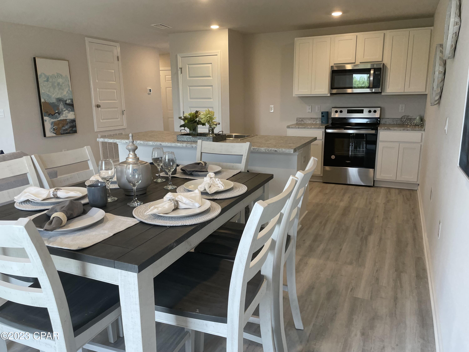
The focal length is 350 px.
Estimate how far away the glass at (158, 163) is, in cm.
210.9
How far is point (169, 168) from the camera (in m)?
1.99
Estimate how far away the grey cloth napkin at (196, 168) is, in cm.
240.7
